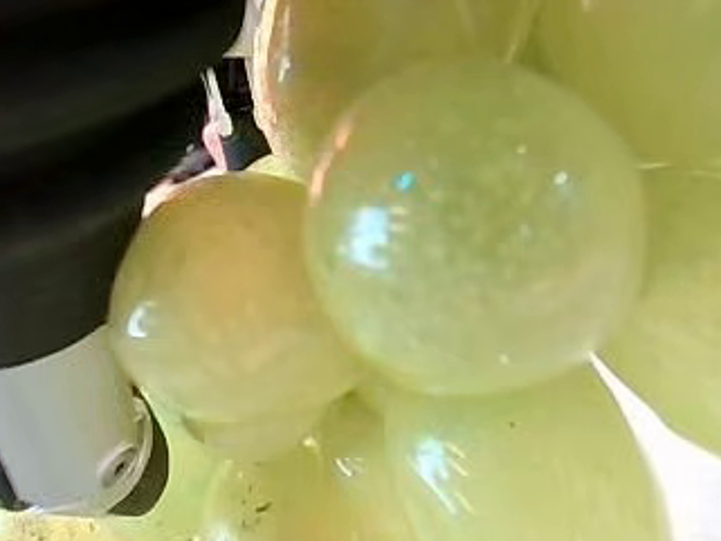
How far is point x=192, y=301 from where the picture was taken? 7.1 cm
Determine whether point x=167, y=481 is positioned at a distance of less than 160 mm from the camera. Yes
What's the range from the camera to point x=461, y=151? 6.3 cm
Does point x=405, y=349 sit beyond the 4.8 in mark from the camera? No
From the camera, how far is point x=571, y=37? 7.3 cm
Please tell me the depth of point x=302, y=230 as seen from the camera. 7.3 cm
